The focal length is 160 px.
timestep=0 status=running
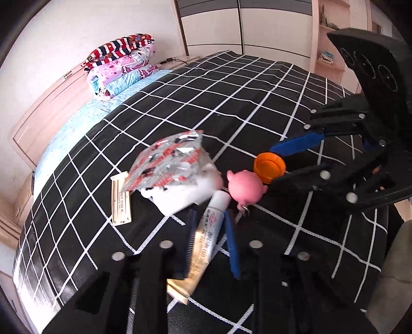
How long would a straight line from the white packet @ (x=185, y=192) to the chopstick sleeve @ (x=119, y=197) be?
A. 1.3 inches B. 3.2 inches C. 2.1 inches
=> B.
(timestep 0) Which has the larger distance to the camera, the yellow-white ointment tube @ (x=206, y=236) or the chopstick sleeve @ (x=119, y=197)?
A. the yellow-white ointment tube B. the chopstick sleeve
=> B.
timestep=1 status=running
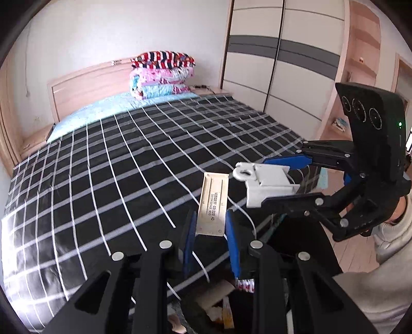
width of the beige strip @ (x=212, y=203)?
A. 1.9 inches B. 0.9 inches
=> B.
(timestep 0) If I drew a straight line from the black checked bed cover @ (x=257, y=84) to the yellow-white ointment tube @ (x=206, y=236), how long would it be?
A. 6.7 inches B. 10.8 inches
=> B.
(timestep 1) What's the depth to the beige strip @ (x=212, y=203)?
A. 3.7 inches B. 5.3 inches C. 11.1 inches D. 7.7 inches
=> B.
